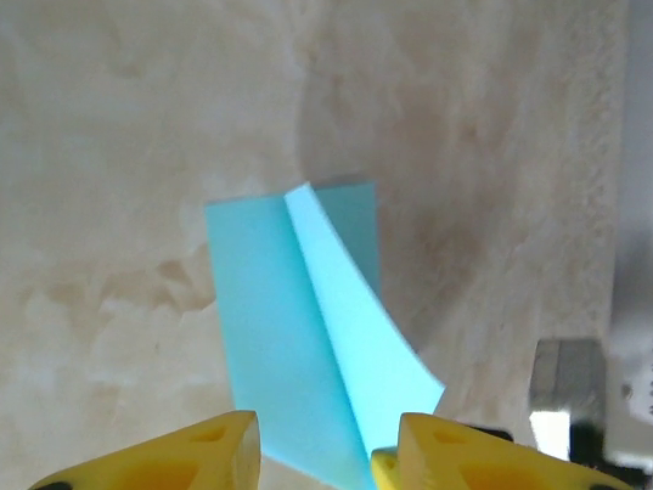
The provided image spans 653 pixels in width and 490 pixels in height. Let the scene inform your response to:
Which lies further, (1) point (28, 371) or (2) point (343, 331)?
(2) point (343, 331)

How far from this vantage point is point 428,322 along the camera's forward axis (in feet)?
0.986

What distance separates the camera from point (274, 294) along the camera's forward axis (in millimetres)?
210

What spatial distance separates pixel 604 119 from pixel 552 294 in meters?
0.235

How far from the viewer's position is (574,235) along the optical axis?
0.492 meters

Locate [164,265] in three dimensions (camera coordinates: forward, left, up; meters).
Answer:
(0.173, 0.059, -0.008)

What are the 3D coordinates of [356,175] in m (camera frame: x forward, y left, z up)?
(0.246, -0.016, 0.035)

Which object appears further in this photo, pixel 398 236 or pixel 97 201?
pixel 398 236

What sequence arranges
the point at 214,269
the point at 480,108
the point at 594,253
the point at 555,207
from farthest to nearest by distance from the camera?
the point at 594,253
the point at 555,207
the point at 480,108
the point at 214,269

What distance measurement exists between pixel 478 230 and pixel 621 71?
40.5cm

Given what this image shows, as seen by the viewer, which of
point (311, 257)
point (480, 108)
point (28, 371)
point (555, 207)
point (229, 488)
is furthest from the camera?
point (555, 207)

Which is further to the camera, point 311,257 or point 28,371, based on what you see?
point 311,257

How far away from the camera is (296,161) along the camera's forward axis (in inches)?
8.50

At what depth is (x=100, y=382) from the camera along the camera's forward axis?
15.8 cm

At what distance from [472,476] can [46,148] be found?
14.5 centimetres

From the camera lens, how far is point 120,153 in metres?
0.160

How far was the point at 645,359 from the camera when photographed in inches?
25.25

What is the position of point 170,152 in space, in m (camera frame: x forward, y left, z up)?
(0.173, 0.056, 0.033)

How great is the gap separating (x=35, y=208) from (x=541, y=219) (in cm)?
39.6

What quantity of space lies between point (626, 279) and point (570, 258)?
0.240 metres

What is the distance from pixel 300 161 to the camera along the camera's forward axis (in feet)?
0.717

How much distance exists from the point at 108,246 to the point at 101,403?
0.174 ft

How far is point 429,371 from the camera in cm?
30.5
